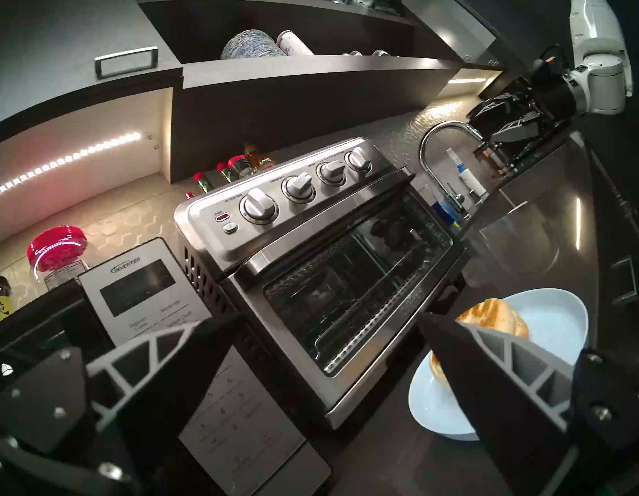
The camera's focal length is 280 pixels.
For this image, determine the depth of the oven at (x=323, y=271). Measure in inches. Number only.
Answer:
14.2
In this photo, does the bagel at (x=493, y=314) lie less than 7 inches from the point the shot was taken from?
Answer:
No.
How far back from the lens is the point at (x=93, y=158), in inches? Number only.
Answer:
20.5
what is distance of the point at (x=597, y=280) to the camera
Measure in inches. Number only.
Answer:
8.7
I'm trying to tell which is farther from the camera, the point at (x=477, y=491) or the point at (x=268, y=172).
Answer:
point at (x=268, y=172)
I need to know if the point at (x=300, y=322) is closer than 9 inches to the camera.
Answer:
No.
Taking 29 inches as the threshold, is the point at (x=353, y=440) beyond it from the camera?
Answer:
No.
